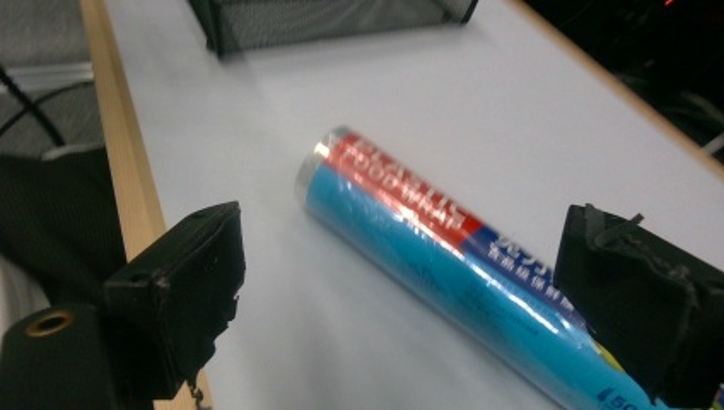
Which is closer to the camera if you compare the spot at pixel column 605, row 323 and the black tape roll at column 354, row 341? black tape roll not visible
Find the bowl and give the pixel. bowl not found
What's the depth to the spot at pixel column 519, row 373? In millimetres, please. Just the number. 228
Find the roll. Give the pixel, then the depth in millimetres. column 427, row 245, 206 millimeters
